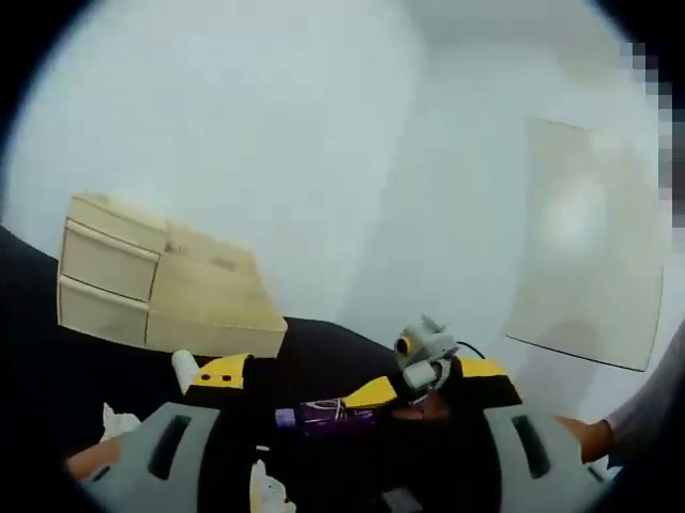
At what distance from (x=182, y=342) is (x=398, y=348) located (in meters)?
0.290

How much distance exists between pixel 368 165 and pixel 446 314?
0.531 meters

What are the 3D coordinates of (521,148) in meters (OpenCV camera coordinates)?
(0.565, -0.350, 0.505)

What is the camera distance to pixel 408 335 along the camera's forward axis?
0.931ft

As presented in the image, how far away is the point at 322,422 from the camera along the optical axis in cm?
16.3

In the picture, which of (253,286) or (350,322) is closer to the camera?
(253,286)

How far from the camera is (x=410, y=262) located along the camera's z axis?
670 mm

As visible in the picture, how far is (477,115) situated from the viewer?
61.8cm

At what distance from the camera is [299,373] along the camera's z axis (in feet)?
1.021

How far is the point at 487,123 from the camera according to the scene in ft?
1.940

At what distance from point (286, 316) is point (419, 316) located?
37.8cm

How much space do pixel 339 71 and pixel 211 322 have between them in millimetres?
735

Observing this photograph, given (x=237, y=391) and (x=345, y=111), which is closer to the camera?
(x=237, y=391)

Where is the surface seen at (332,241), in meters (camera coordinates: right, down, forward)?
(-0.044, -0.046, 0.677)

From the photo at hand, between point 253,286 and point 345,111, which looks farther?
point 345,111

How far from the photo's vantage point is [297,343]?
43.9cm

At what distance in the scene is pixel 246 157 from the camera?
424 millimetres

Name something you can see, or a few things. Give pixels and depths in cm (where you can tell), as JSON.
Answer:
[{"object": "purple bottle", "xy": [321, 415], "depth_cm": 16.9}, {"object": "black table", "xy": [321, 342], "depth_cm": 50.6}, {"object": "cream wooden drawer cabinet", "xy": [161, 283], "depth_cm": 23.9}, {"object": "pale board", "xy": [589, 246]}]
